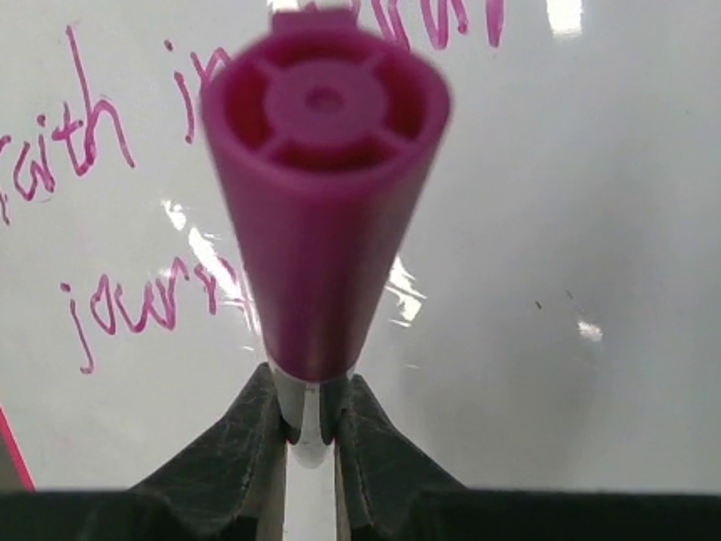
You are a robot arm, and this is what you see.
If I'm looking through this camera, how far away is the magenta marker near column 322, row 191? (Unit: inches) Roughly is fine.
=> approximately 2 inches
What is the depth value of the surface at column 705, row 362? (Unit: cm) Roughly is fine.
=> approximately 18 centimeters
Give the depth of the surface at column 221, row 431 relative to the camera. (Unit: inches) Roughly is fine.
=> approximately 4 inches
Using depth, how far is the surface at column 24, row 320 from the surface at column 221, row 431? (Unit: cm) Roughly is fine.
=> approximately 21 centimeters
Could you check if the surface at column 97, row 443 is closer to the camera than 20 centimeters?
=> no
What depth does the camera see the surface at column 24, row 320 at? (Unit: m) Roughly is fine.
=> approximately 0.27 meters
